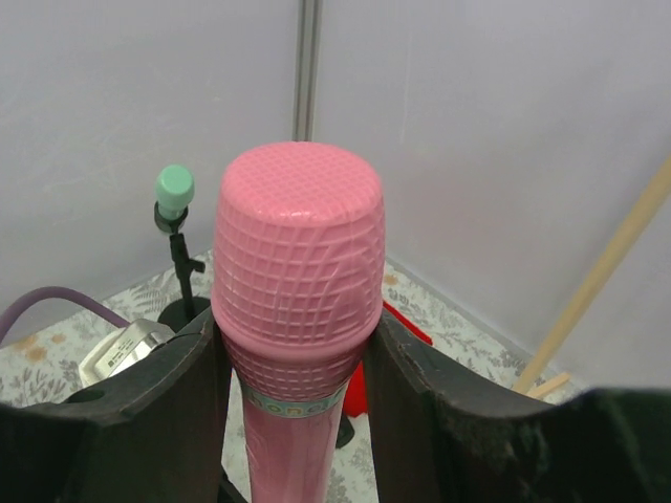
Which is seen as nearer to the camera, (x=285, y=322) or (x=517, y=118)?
(x=285, y=322)

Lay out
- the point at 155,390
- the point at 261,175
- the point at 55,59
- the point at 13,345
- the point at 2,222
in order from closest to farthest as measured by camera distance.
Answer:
1. the point at 155,390
2. the point at 261,175
3. the point at 55,59
4. the point at 2,222
5. the point at 13,345

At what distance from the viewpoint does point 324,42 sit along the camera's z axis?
2.658ft

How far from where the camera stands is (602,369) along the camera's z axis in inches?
27.63

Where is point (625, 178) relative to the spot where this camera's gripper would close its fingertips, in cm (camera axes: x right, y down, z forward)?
(36.1, -10.8, 42.4)

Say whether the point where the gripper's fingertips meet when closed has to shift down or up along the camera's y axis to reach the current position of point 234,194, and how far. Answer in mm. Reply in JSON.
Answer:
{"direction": "up", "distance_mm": 32}

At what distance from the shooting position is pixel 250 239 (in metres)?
0.090

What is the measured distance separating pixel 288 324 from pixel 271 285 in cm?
1.0

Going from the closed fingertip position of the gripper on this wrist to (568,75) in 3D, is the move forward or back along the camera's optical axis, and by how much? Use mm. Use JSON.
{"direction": "forward", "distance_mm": 422}

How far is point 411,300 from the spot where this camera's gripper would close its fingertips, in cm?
70.6

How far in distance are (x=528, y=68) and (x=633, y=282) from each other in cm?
30.8

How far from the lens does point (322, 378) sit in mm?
113

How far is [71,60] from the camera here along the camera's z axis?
565 mm

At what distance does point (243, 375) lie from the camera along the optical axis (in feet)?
0.393

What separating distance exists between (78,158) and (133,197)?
0.118 meters

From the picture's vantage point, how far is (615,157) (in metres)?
0.570

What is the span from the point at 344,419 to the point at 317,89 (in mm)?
602

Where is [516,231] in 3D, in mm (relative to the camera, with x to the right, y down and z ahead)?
(271, -31, 706)

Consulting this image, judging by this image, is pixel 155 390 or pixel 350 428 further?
pixel 350 428

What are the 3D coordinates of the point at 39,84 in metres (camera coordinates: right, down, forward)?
(-0.381, -0.216, 0.552)

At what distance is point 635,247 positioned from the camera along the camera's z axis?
23.51 inches

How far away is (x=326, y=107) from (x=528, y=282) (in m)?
0.478

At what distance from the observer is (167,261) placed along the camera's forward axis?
86.6cm

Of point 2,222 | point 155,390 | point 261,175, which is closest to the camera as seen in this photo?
point 155,390

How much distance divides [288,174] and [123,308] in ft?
2.437

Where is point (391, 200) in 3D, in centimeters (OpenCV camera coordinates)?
(10.2, -9.5, 86.0)

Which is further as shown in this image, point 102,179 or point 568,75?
point 102,179
